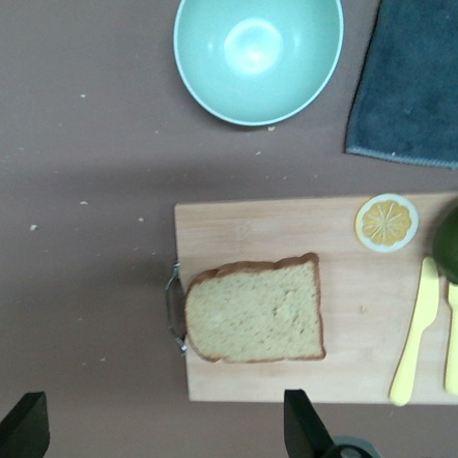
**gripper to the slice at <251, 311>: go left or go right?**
The slice at <251, 311> is positioned to the gripper's right.

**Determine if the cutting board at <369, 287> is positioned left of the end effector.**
no

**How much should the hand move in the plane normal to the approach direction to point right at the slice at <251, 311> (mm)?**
The sideways and vertical offset from the gripper's axis to the slice at <251, 311> is 73 millimeters to the right and 32 millimeters down.

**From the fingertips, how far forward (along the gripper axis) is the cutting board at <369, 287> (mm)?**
Moving straight along its axis, the tool tip reaches the level of the cutting board at <369, 287> after 246 millimeters.

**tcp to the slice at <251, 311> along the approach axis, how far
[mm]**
The approach-axis offset between the TCP and the slice at <251, 311> is 247 millimeters.

